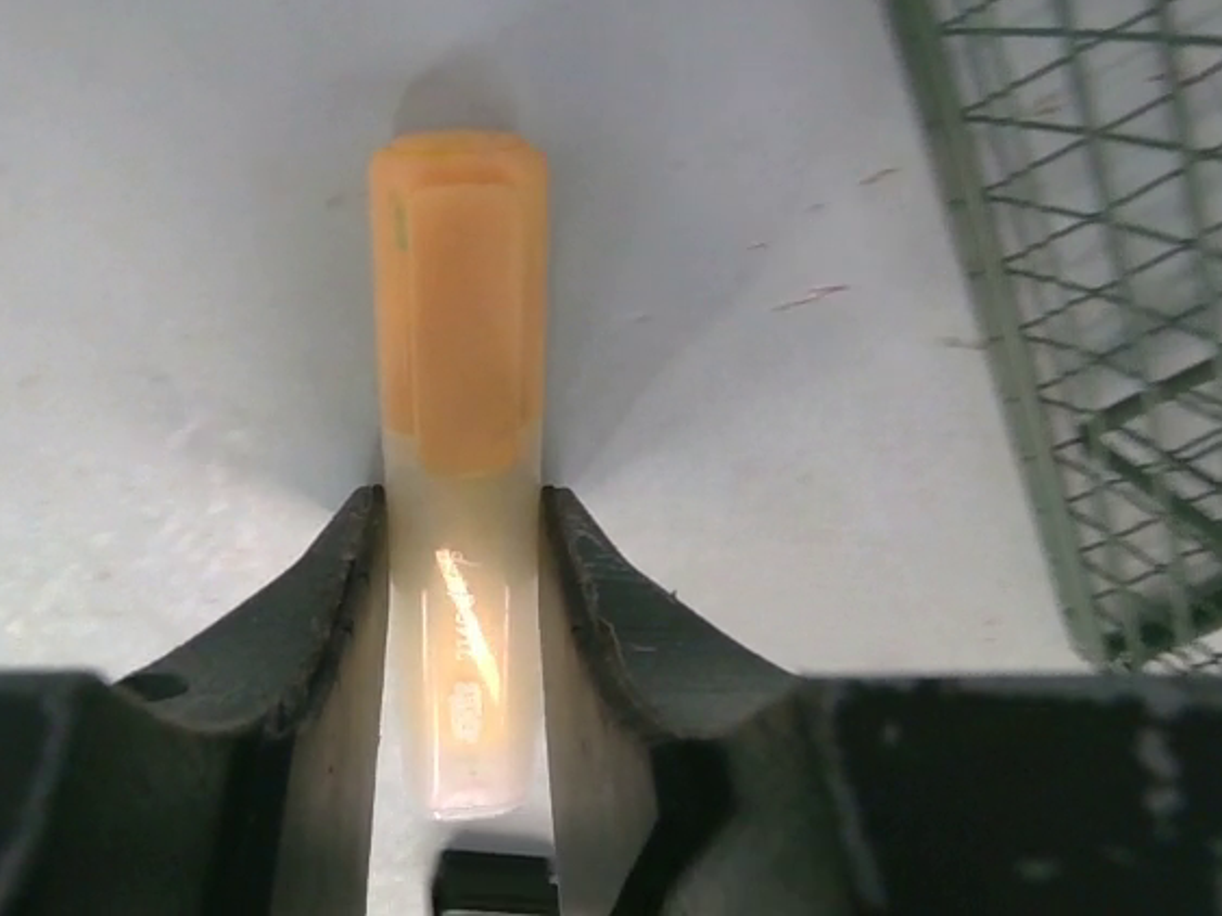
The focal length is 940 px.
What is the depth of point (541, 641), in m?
0.149
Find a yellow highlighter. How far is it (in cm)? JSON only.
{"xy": [454, 179], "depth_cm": 11.4}
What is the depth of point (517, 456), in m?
0.132
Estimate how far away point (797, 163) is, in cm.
13.5
